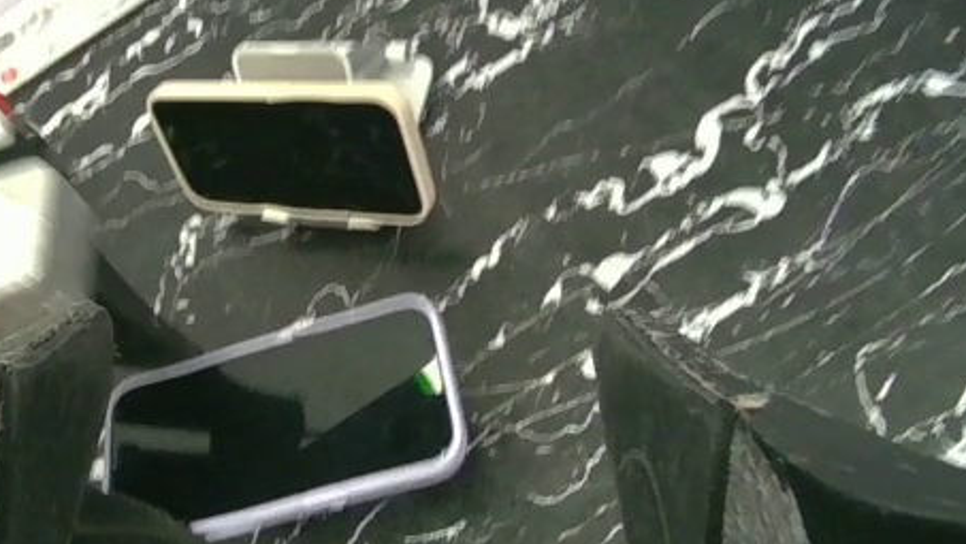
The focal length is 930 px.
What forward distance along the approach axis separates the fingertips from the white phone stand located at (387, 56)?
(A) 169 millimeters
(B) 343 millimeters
B
